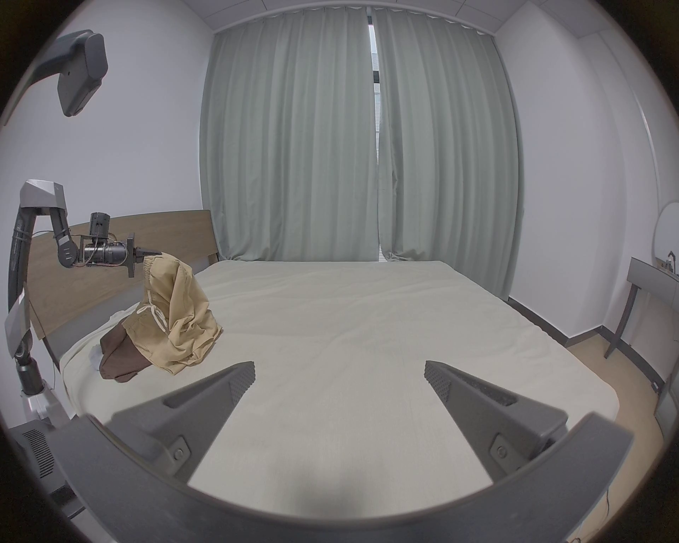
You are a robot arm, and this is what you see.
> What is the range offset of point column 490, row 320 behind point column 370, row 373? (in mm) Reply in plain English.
Point column 490, row 320 sits 168 mm further back.
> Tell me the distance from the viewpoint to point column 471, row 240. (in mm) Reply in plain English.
The camera is 1300 mm from point column 471, row 240.
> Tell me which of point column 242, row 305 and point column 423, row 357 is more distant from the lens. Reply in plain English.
Point column 242, row 305 is deeper.
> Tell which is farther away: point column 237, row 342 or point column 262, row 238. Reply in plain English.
Point column 262, row 238 is further away.
